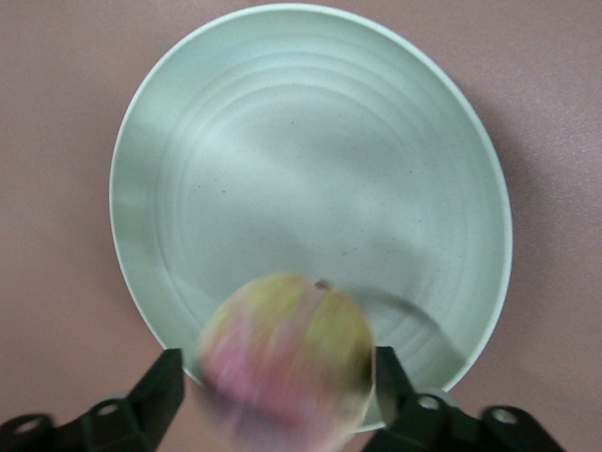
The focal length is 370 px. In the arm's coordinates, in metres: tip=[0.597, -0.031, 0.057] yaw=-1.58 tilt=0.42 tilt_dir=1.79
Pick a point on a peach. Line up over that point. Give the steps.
Peach: at (288, 362)
Spot straight below the gripper: (279, 360)
Gap right in the picture: about 0.016 m
Gap up in the picture: about 0.017 m
Picture right, in the arm's axes = (cos(yaw), sin(yaw)) = (cos(-1.58), sin(-1.58)) = (-0.009, -1.000)
Picture up, in the arm's axes = (-sin(yaw), cos(yaw)) = (1.000, -0.009)
Move = gap right * picture right + gap up * picture up = 0.016 * (-0.009, -1.000) + 0.017 * (1.000, -0.009) = (0.017, -0.016) m
New position = tip + move = (0.597, -0.031) + (0.017, -0.016) = (0.614, -0.047) m
Distance to move = sqrt(0.017^2 + (-0.016)^2) = 0.023 m
Lined up already (within 0.02 m)? 0.023 >= 0.02, so no
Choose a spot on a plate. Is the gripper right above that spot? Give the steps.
Plate: at (310, 178)
Spot straight below the gripper: (279, 360)
Gap right in the picture: about -0.006 m (as if seen from straight overhead; perspective puts the point's pixel right of the landing spot)
Gap up in the picture: about 0.077 m
Picture right, in the arm's axes = (cos(yaw), sin(yaw)) = (cos(-1.58), sin(-1.58)) = (-0.009, -1.000)
Picture up, in the arm's axes = (-sin(yaw), cos(yaw)) = (1.000, -0.009)
Move = gap right * picture right + gap up * picture up = -0.006 * (-0.009, -1.000) + 0.077 * (1.000, -0.009) = (0.077, 0.005) m
New position = tip + move = (0.597, -0.031) + (0.077, 0.005) = (0.674, -0.026) m
Distance to move = sqrt(0.077^2 + 0.005^2) = 0.077 m
Lined up (within 0.02 m)? 0.077 >= 0.02, so no
